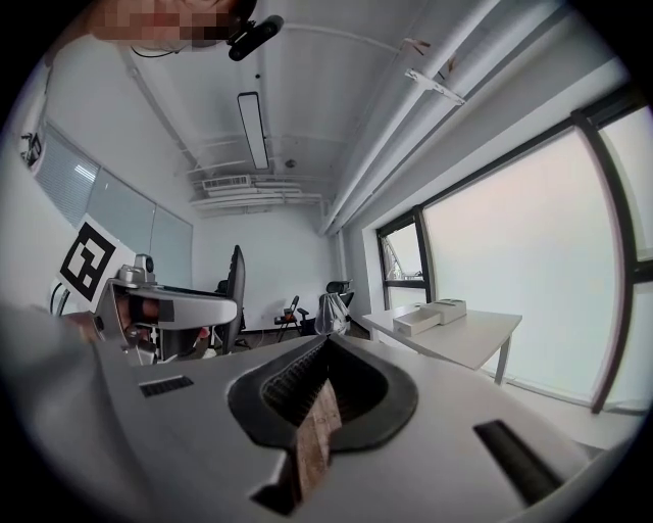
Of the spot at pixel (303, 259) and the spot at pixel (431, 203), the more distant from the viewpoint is the spot at pixel (303, 259).
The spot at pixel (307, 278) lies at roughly 3.16 meters from the camera.
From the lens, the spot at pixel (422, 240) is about 1.51 meters away.
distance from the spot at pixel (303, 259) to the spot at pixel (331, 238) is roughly 0.77 meters
